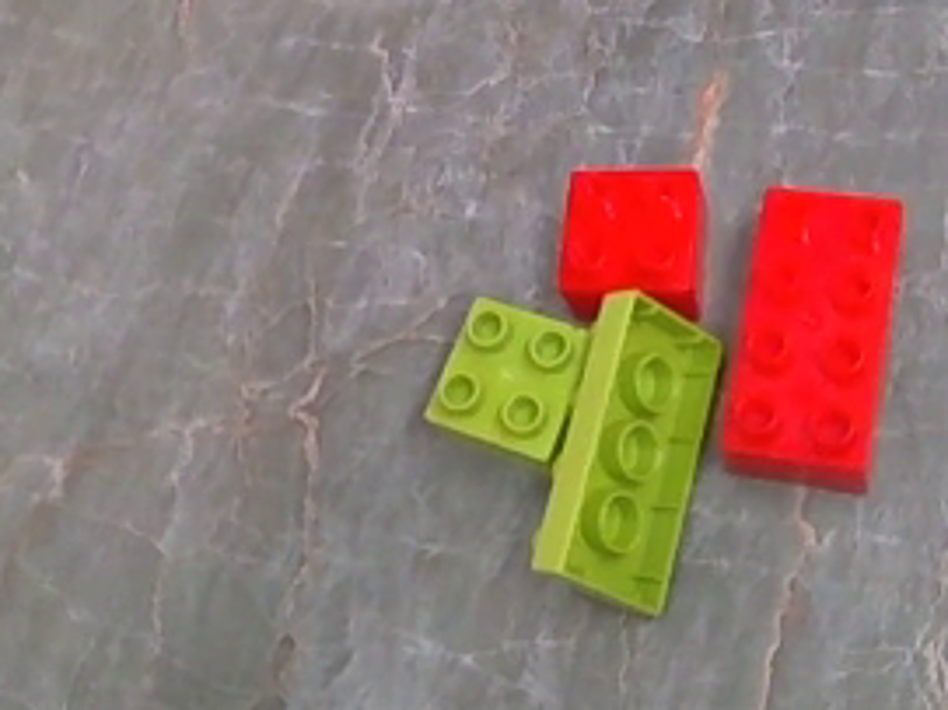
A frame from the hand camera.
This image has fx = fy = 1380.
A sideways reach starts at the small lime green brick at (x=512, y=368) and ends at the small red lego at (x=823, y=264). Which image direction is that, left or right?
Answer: Right
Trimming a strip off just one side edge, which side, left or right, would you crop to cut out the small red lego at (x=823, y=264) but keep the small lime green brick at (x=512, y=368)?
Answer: Right
